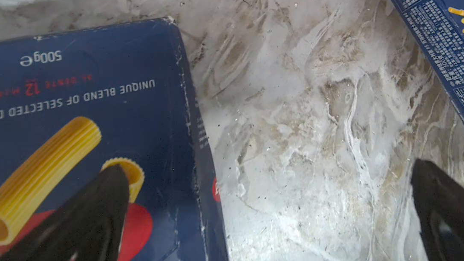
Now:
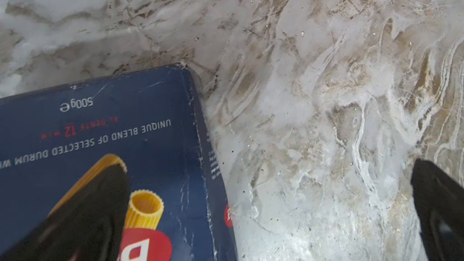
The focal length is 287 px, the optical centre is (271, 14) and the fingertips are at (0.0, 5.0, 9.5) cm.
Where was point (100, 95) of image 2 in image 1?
[71, 48]
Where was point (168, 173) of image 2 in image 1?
[150, 140]
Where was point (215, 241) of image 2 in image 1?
[203, 215]
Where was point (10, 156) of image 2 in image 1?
out of view
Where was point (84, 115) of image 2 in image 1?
[50, 71]
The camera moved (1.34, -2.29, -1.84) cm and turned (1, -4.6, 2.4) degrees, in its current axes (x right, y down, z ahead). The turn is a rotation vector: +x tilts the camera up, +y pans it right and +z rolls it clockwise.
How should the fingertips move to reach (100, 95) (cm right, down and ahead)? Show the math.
In image 1: (71, 48)
Lens distortion: small, but non-square pixels can throw off triangulation
Depth ≈ 17.8 cm
Right of the camera ≈ -10.6 cm
Down from the camera ≈ 4.6 cm
From the fingertips = (right, down, depth) - fingertips = (-10.6, 4.6, 17.8) - (0.0, 5.0, 9.5) = (-10.6, -0.4, 8.3) cm
Would the fingertips close on that exact spot? no
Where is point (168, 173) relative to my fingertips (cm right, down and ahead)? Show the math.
In image 1: (150, 140)
Lens distortion: small, but non-square pixels can throw off triangulation
Depth ≈ 17.3 cm
Right of the camera ≈ -6.2 cm
Down from the camera ≈ 8.9 cm
From the fingertips = (right, down, depth) - fingertips = (-6.2, 8.9, 17.3) - (0.0, 5.0, 9.5) = (-6.2, 3.9, 7.8) cm
Would the fingertips close on that exact spot? no
